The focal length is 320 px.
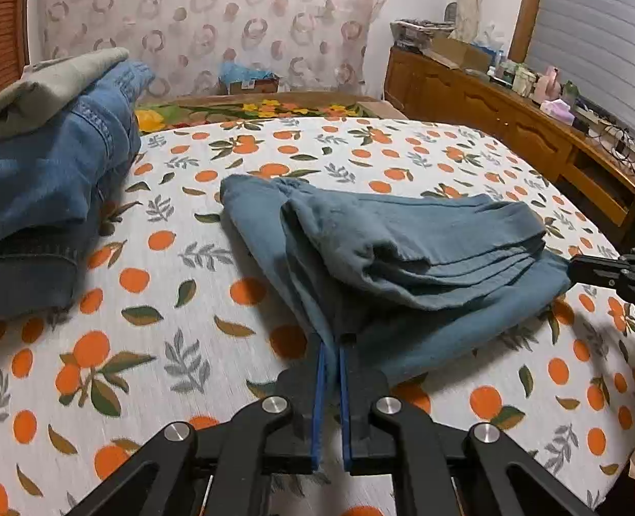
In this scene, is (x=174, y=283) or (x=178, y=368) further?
(x=174, y=283)

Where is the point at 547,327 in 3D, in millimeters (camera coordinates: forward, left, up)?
(186, -169, -50)

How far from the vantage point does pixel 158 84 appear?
1.610 meters

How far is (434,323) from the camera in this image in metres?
0.136

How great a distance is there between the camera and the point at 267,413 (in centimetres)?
7.2

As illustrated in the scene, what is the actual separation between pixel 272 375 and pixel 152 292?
92mm

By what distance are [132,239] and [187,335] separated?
0.097 m

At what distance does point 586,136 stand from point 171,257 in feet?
5.748

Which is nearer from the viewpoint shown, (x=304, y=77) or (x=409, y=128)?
(x=409, y=128)

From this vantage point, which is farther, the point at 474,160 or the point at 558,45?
the point at 558,45

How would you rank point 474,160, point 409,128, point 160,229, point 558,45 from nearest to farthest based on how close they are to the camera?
1. point 160,229
2. point 474,160
3. point 409,128
4. point 558,45

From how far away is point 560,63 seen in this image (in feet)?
3.852

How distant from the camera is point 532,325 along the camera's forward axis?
0.186 m

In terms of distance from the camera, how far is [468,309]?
0.465 ft

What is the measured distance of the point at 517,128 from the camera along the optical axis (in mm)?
1203

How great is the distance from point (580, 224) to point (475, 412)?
32.8 centimetres

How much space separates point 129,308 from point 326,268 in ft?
0.409

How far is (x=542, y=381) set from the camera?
0.154 meters

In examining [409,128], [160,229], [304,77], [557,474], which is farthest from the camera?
[304,77]

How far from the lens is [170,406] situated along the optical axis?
0.130 meters

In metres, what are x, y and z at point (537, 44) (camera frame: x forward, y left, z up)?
(1.265, -1.333, 1.352)

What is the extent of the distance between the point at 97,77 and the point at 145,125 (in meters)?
0.963

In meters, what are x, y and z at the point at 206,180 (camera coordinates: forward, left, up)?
(0.267, 0.100, 0.069)
